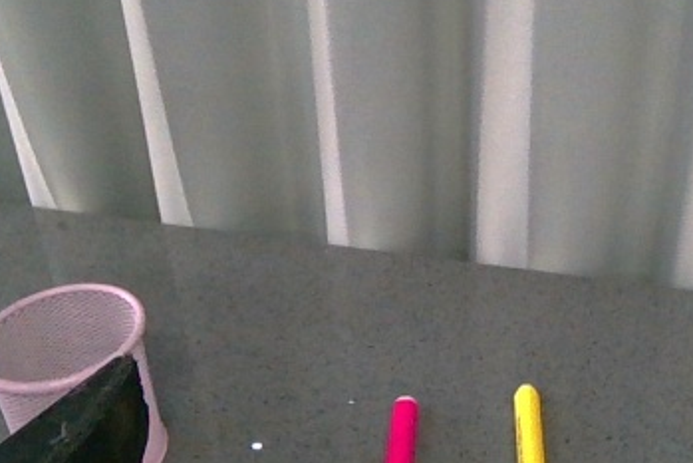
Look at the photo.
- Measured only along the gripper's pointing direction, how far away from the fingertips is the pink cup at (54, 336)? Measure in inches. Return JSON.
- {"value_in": 11.7}
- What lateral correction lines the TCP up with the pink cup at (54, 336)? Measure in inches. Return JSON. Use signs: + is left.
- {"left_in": 8.4}
